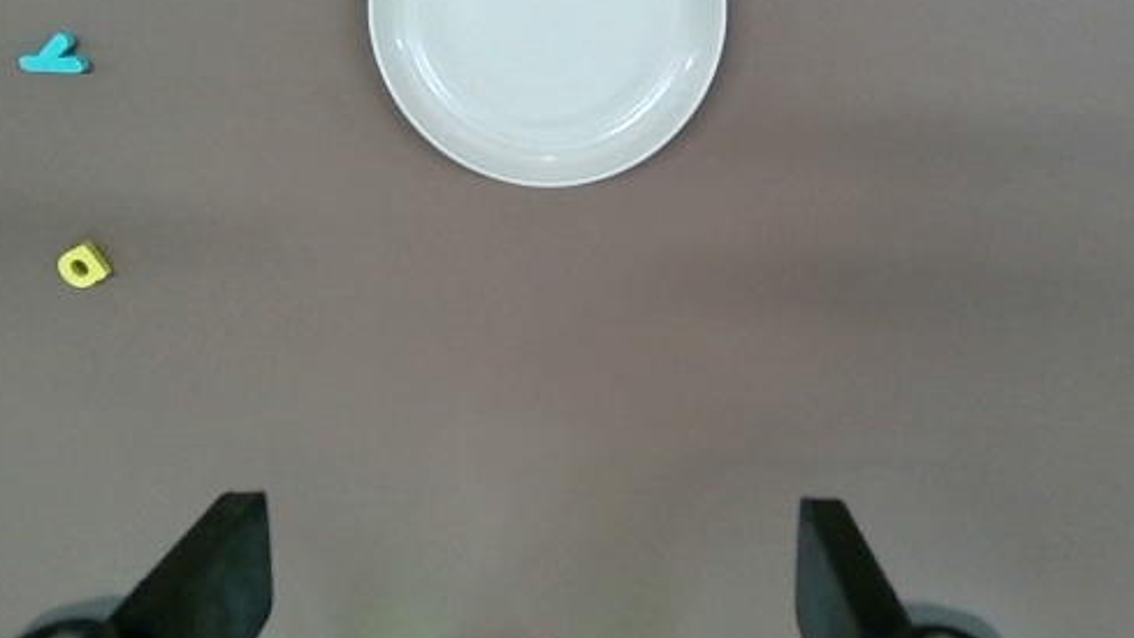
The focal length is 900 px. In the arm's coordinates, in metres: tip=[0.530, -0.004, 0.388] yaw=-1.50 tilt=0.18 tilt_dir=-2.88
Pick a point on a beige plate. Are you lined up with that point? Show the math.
Beige plate: at (546, 5)
Going straight down, the gripper lands at: (553, 104)
Offset right in the image ≈ -0.003 m
Offset up in the image ≈ 0.057 m
Image right, in the arm's axes = (cos(yaw), sin(yaw)) = (cos(-1.50), sin(-1.50)) = (0.071, -0.997)
Image up, in the arm's axes = (-sin(yaw), cos(yaw)) = (0.997, 0.071)
Move = offset right × image right + offset up × image up = -0.003 × (0.071, -0.997) + 0.057 × (0.997, 0.071) = (0.057, 0.007) m
Target = tip + move = (0.530, -0.004) + (0.057, 0.007) = (0.587, 0.003) m
Distance to move = √(0.057² + 0.007²) = 0.057 m
Lined up (within 0.02 m)? 0.057 ≥ 0.02, so no
